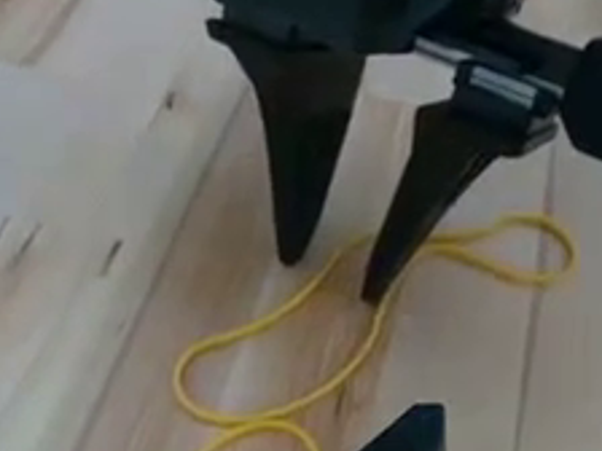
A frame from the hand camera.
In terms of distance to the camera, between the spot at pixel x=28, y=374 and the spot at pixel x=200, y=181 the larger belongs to the spot at pixel x=200, y=181.
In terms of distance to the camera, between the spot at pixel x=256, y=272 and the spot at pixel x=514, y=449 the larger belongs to the spot at pixel x=256, y=272.
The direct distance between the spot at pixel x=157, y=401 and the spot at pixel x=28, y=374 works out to 3.8 cm.
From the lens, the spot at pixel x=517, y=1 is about 24.4 cm away.
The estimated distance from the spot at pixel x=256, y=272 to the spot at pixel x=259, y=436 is 6.0 cm.
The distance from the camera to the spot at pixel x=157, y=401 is 26.0 cm.
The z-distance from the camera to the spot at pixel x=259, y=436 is 25.2 cm.
